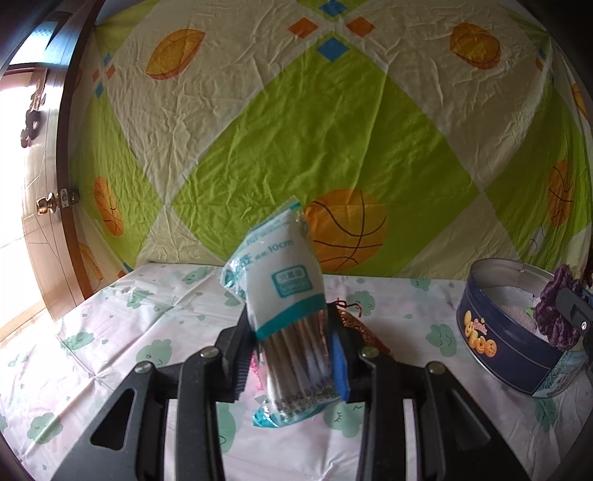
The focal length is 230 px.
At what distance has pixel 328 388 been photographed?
0.086 meters

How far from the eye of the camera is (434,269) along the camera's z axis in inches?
14.15

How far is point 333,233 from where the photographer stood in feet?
1.134

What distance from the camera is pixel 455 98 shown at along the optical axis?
0.707 feet

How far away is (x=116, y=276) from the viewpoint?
0.556 m

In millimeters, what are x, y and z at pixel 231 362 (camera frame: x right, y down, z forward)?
(-21, 40, 74)

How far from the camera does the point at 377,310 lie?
299 millimetres

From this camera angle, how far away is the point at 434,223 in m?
0.317

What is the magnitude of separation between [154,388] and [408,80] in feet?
1.352

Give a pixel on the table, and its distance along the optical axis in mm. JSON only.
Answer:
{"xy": [111, 333], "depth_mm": 236}

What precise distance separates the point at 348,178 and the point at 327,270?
16.6cm

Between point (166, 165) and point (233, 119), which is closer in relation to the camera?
point (233, 119)

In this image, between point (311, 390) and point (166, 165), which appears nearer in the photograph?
point (311, 390)

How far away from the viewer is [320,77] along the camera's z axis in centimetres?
25.4

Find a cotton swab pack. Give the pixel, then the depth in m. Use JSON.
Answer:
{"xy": [282, 296], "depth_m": 0.102}

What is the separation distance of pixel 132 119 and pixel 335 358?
53.1cm

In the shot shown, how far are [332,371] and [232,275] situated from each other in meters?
0.074

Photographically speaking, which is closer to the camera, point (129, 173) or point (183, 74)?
point (183, 74)

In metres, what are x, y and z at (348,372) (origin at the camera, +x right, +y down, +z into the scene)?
(0.021, 0.042, 0.069)
